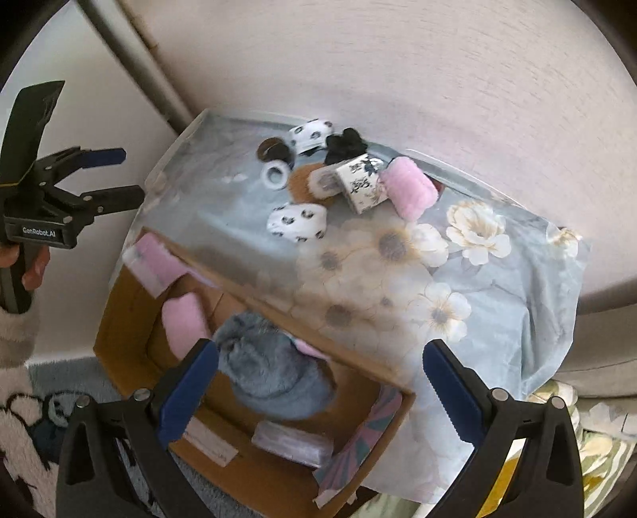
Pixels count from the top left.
[request] From this vantage point, how far off is the open brown cardboard box at (124,343)?
A) 23.0 cm
B) 8.1 cm
C) 13.7 cm
[reply] A)
[request] Distance of the floral-clothed table at (498,303) from the lens?
A) 11.3 cm
B) 98.5 cm
C) 23.3 cm
D) 47.9 cm
[reply] C)
[request] How much distance separates the camera from point (213,290)?
A) 28.2 cm
B) 14.2 cm
[reply] A)
